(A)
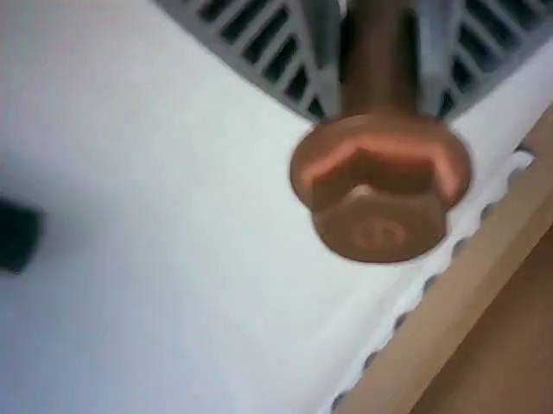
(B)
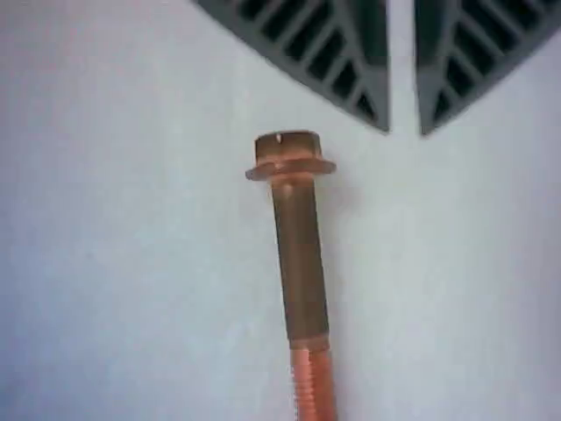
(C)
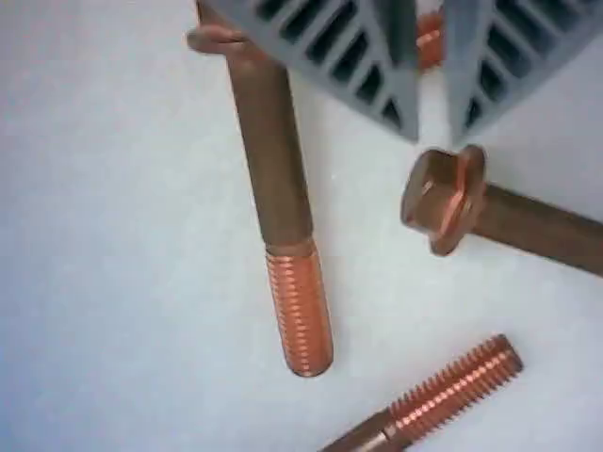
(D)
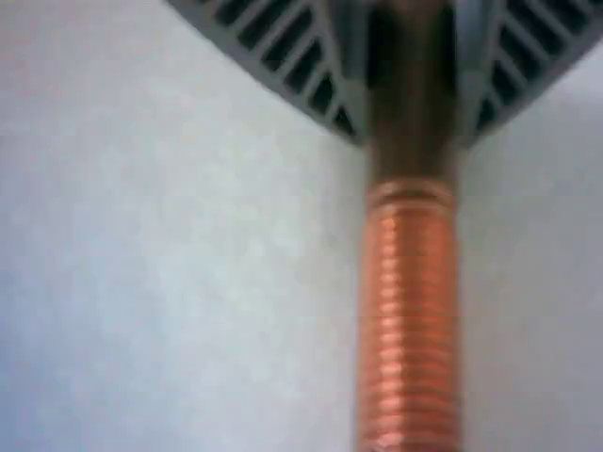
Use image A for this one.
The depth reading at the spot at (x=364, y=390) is 25cm.
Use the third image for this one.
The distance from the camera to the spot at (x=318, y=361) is 16cm.
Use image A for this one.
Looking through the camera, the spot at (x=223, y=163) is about 25cm away.
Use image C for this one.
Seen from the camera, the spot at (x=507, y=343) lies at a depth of 17cm.
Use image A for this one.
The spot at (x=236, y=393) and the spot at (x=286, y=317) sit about 7cm from each other.
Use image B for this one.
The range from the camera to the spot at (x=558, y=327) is 21cm.
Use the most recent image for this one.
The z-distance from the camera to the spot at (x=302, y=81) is 8cm.
